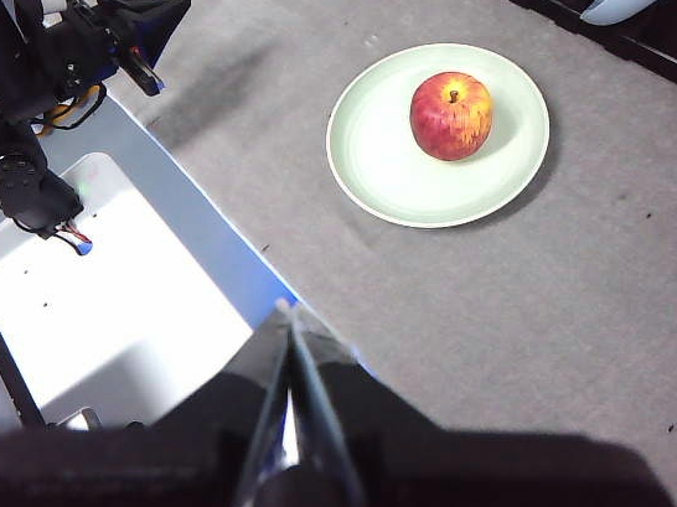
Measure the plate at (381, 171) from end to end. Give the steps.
True size ≈ 19.9 cm
Edges: (326, 136), (549, 136)
Apparent size = 549 - 326 = 223 px
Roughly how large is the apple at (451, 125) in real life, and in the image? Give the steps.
True size ≈ 7.8 cm
Edges: (451, 71), (451, 160)
Apparent size = 160 - 71 = 89 px
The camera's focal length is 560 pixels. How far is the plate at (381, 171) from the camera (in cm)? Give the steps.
Depth = focal length · true size / apparent size = 560 · 19.9 / 223 = 50.0 cm
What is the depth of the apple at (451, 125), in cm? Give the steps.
Depth = focal length · true size / apparent size = 560 · 7.8 / 89 = 49.1 cm
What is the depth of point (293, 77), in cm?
62.1
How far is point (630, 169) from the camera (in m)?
0.480
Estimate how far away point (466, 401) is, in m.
0.436
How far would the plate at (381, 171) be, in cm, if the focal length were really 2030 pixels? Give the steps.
Depth = focal length · true size / apparent size = 2030 · 19.9 / 223 = 181.2 cm
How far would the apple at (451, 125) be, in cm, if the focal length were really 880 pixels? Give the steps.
Depth = focal length · true size / apparent size = 880 · 7.8 / 89 = 77.1 cm
